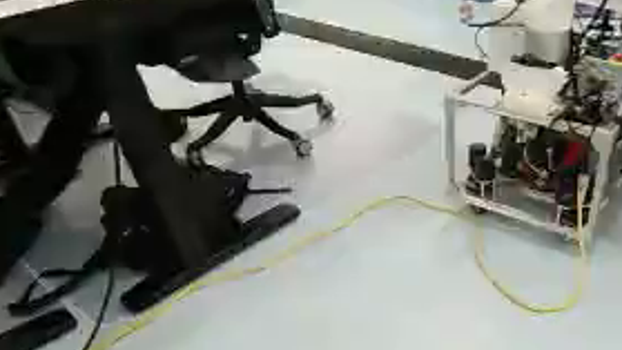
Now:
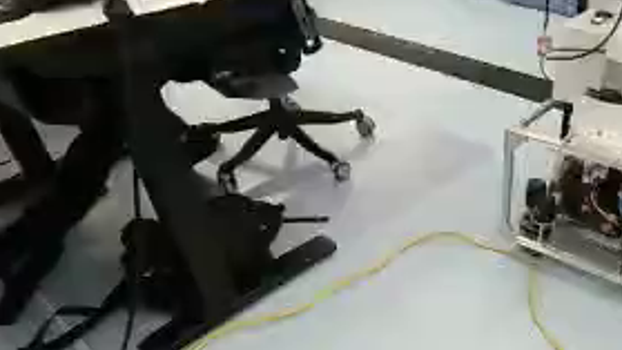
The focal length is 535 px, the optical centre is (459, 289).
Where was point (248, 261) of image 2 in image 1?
[218, 226]
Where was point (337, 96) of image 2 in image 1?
[298, 84]
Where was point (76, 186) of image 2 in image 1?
[55, 162]
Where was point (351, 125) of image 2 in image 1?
[311, 108]
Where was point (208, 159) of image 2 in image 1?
[177, 141]
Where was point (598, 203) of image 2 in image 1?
[530, 161]
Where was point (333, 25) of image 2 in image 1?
[292, 20]
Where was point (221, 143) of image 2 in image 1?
[189, 127]
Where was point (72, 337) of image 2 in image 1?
[57, 295]
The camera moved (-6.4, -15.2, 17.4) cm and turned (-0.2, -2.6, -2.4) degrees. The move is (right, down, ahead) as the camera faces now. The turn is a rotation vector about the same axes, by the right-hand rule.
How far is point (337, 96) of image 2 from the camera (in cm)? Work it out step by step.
Same point in image 1: (298, 84)
Lens distortion: small
Corrected for the turn = (298, 84) rotated by (0.2, 2.6, 2.4) degrees = (333, 78)
Shift in y = 78 - 96 = -18 px
Pixels from centre = 78 - 289 = -211 px
Depth = (focal length * move down - pixels from centre * move ahead) / shift = (535 * (-15.2) - (-211) * 17.4) / (-18) = (-8132 - (-3671.4)) / (-18) = -4460.6 / (-18) = 247.8 cm
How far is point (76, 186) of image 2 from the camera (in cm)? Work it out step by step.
Same point in image 1: (55, 162)
Lens distortion: small
Corrected for the turn = (55, 162) rotated by (0.2, 2.6, 2.4) degrees = (97, 148)
Shift in y = 148 - 186 = -38 px
Pixels from centre = 148 - 289 = -141 px
Depth = (focal length * move down - pixels from centre * move ahead) / shift = (535 * (-15.2) - (-141) * 17.4) / (-38) = (-8132 - (-2453.4)) / (-38) = -5678.6 / (-38) = 149.4 cm
